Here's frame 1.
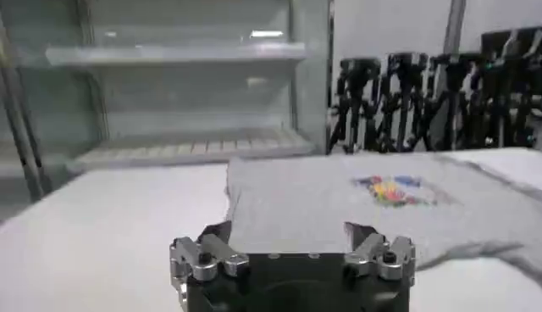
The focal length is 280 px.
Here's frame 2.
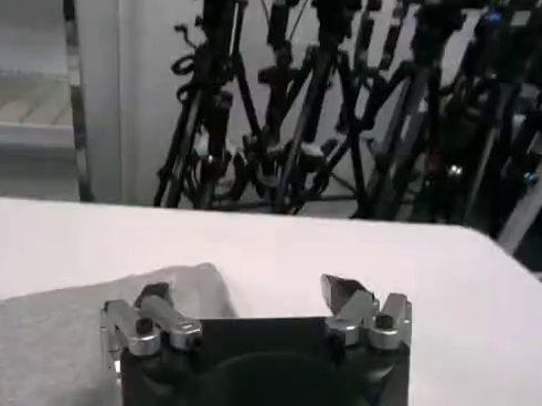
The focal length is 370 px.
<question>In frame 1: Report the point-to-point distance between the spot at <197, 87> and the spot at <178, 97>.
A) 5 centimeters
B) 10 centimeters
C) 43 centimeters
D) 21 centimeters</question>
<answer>B</answer>
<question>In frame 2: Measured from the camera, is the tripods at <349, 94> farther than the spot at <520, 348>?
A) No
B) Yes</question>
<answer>B</answer>
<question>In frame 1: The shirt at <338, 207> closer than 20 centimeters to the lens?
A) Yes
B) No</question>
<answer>B</answer>
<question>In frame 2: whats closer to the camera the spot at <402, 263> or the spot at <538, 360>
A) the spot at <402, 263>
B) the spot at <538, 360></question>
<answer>B</answer>
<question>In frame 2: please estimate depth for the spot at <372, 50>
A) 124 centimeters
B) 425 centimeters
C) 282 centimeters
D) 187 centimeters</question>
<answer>A</answer>
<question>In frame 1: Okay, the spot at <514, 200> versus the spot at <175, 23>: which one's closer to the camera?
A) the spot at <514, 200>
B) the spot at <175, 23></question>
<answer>A</answer>
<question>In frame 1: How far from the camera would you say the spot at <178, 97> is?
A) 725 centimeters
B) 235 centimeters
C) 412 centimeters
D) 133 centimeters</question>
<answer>D</answer>
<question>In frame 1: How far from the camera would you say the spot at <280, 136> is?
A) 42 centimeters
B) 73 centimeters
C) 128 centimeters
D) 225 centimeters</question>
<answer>C</answer>
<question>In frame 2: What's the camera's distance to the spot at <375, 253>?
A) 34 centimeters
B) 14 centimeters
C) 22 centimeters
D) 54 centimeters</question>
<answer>A</answer>
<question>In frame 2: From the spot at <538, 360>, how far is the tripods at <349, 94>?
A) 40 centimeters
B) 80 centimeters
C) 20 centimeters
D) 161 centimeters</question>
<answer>B</answer>
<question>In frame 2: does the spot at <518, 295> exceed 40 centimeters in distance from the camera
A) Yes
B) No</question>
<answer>B</answer>
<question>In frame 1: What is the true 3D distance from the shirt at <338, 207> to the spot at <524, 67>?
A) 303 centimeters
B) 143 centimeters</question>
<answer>B</answer>
